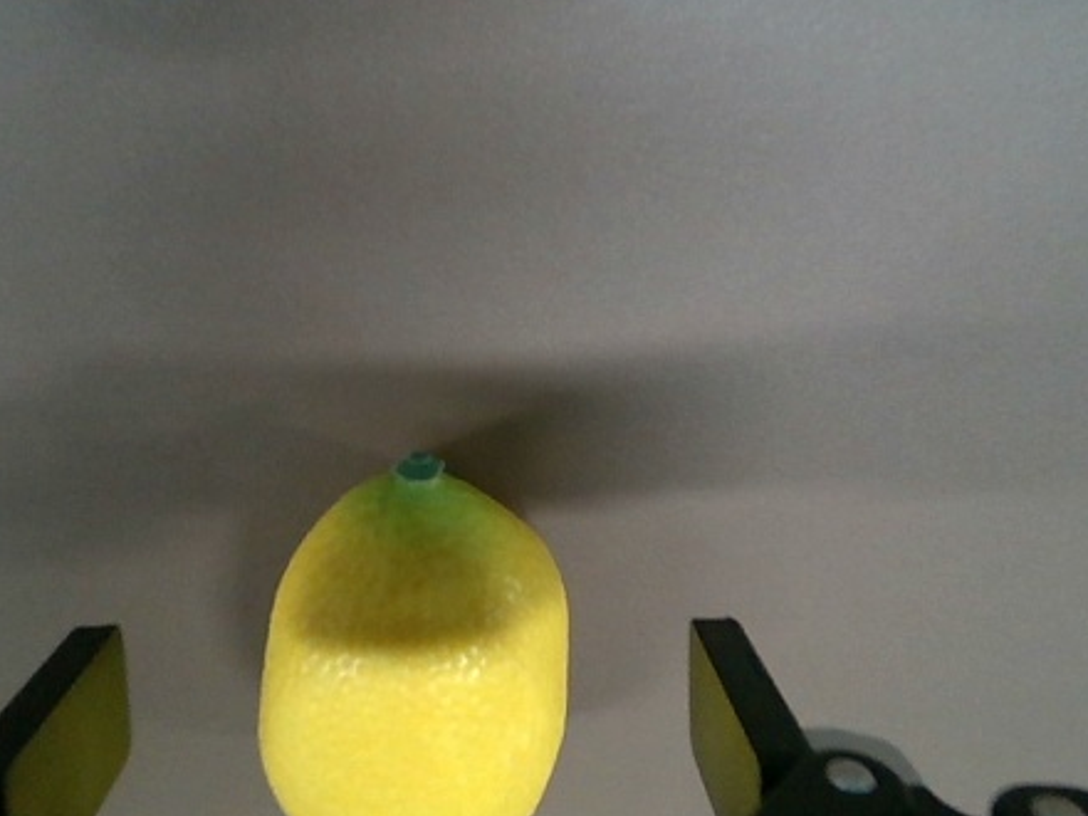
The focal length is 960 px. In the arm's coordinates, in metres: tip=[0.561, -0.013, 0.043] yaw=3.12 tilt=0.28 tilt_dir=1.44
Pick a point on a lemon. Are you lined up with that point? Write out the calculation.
Lemon: at (414, 696)
Where the gripper would land: (410, 634)
Offset right in the image ≈ 0.001 m
Offset up in the image ≈ -0.007 m
Image right, in the arm's axes = (cos(yaw), sin(yaw)) = (cos(3.12), sin(3.12)) = (-1.000, 0.022)
Image up, in the arm's axes = (-sin(yaw), cos(yaw)) = (-0.022, -1.000)
Move = offset right × image right + offset up × image up = 0.001 × (-1.000, 0.022) + (-0.007) × (-0.022, -1.000) = (-0.001, 0.007) m
New position = tip + move = (0.561, -0.013) + (-0.001, 0.007) = (0.560, -0.006) m
Distance to move = √((-0.001)² + 0.007²) = 0.007 m
Lined up (within 0.02 m)? 0.007 < 0.02, so yes
